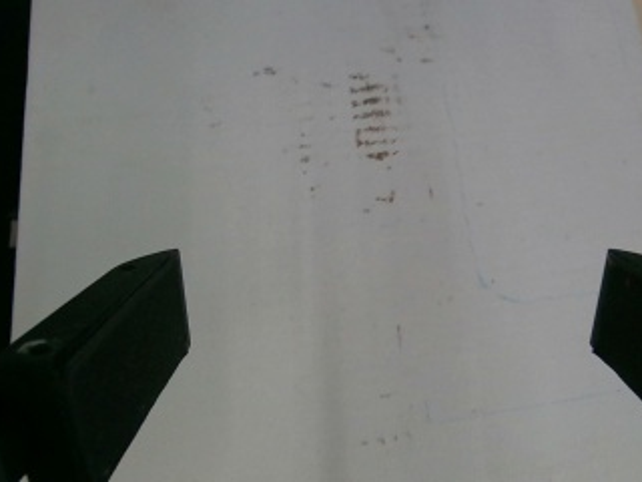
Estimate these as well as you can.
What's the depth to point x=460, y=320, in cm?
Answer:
Maybe 30.0 cm.
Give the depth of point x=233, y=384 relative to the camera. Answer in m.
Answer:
0.278 m or so.
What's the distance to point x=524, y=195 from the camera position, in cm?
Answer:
The camera is 32.6 cm from point x=524, y=195.
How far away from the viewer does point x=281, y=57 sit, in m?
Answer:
The depth is 0.331 m.
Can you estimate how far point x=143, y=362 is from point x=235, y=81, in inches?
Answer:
~11.1 in
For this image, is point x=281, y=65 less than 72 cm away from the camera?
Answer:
yes
